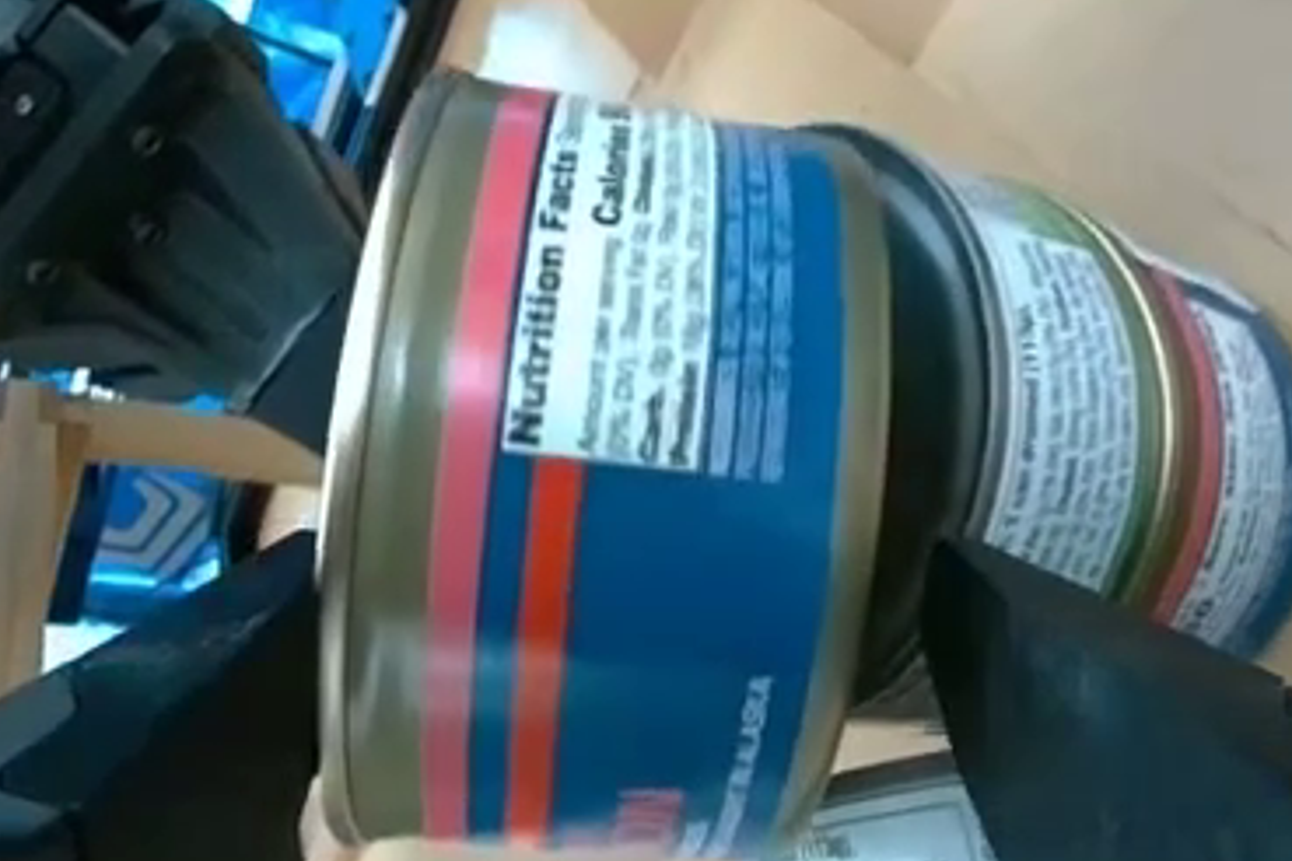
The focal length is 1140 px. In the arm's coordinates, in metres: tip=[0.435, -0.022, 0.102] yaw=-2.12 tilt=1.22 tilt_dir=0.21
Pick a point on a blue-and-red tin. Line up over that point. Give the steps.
Blue-and-red tin: at (603, 491)
Going straight down, the gripper lands at: (646, 575)
Gap right in the image ~ 0.012 m (as if seen from straight overhead; perspective puts the point's pixel left of the landing spot)
Gap up in the image ~ 0.003 m
Image right, in the arm's axes = (cos(yaw), sin(yaw)) = (cos(-2.12), sin(-2.12)) = (-0.522, -0.853)
Image up, in the arm's axes = (-sin(yaw), cos(yaw)) = (0.853, -0.522)
Move = gap right * image right + gap up * image up = 0.012 * (-0.522, -0.853) + 0.003 * (0.853, -0.522) = (-0.004, -0.012) m
New position = tip + move = (0.435, -0.022) + (-0.004, -0.012) = (0.431, -0.034) m
Distance to move = sqrt((-0.004)**2 + (-0.012)**2) = 0.013 m
Already lined up (within 0.02 m)? 0.013 < 0.02, so yes
